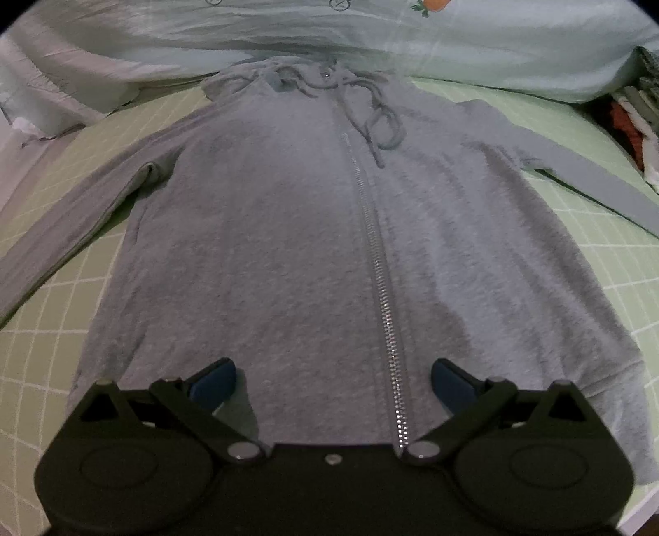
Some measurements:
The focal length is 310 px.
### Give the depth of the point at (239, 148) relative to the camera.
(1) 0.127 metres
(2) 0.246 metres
(2) 0.246 metres

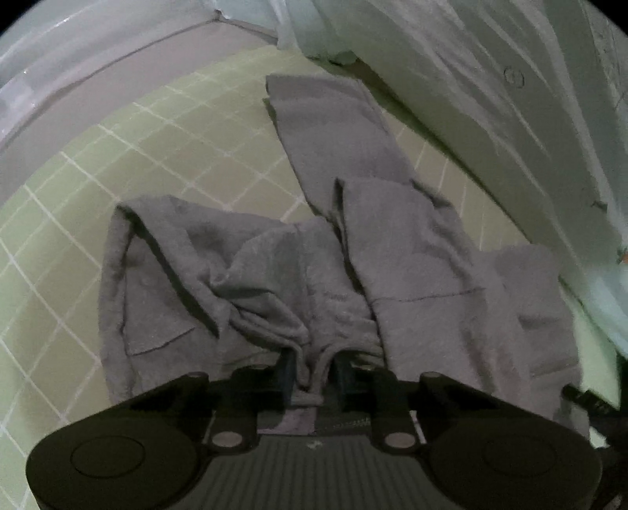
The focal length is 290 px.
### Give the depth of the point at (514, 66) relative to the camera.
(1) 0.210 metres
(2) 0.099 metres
(1) 0.210 metres

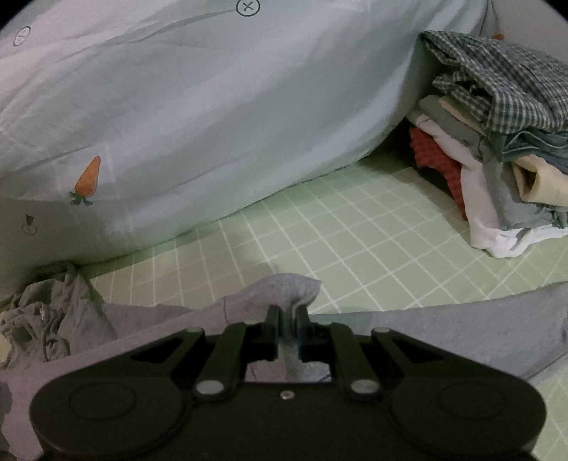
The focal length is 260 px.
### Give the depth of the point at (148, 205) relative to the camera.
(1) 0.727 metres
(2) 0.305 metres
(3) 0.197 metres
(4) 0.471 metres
(2) 0.305 metres

